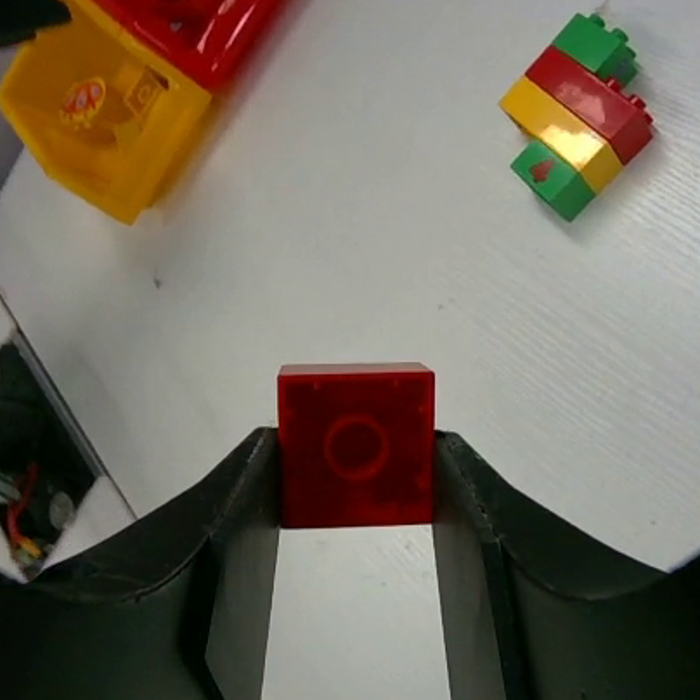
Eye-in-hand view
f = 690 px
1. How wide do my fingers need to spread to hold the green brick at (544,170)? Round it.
2 cm.
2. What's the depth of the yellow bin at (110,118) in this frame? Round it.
57 cm.
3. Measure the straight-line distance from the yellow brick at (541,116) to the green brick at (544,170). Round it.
3 cm.
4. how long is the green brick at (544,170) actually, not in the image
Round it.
4 cm.
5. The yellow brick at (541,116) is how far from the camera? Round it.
34 cm.
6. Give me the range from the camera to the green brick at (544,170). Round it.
33 cm.
